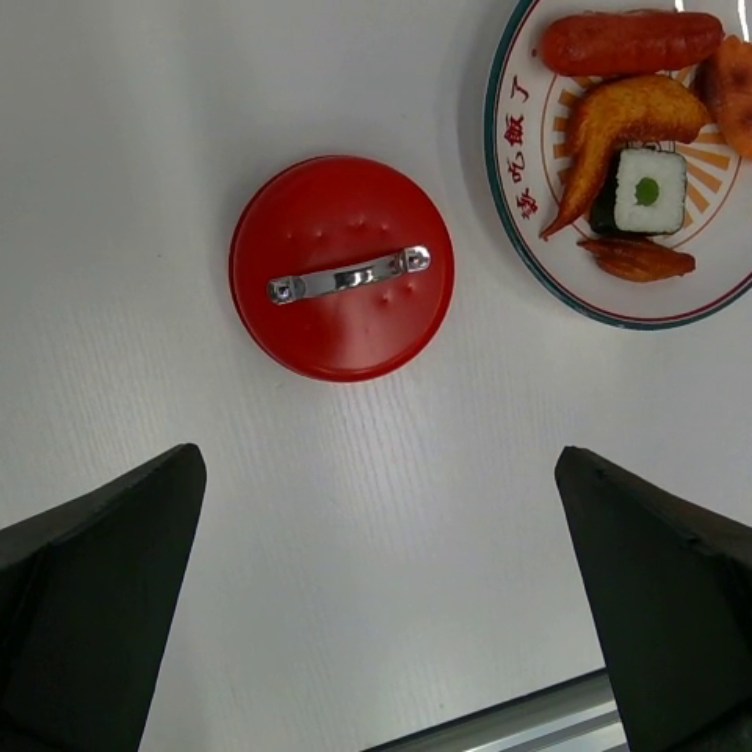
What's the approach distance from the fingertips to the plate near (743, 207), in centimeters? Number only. 21.7
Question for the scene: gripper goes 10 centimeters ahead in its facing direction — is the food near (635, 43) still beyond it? Yes.
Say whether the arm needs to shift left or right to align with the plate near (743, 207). right
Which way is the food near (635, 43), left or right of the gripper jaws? right
